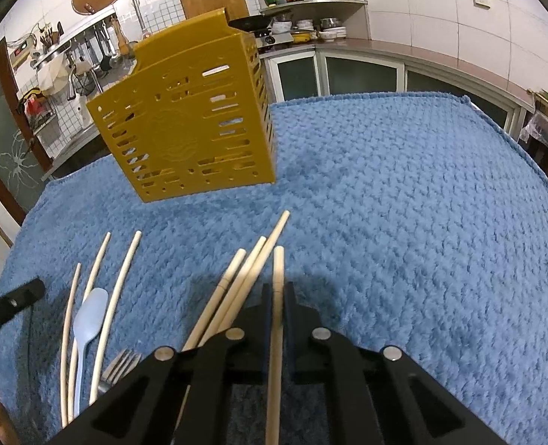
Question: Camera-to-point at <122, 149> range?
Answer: about 17.6 cm

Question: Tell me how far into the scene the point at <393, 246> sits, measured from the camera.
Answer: about 13.9 cm

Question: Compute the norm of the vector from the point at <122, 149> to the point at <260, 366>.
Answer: about 21.3 cm

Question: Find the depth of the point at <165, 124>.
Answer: about 16.1 cm

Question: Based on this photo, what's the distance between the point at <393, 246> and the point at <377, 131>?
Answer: about 16.2 cm

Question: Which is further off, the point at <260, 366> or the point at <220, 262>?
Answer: the point at <220, 262>

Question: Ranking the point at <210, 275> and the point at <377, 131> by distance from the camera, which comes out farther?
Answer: the point at <377, 131>

